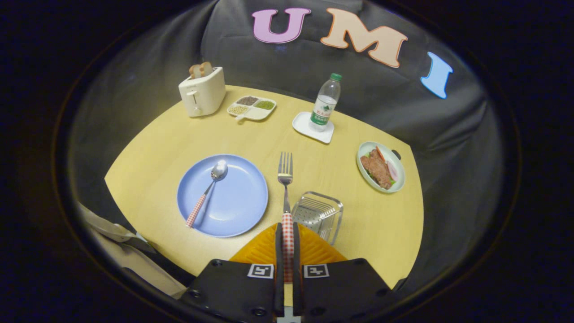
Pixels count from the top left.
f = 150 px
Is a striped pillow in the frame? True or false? False
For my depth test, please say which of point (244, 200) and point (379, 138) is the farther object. Point (379, 138)
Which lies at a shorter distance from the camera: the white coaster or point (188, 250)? Point (188, 250)
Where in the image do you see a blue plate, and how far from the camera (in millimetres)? (237, 202), 301 mm
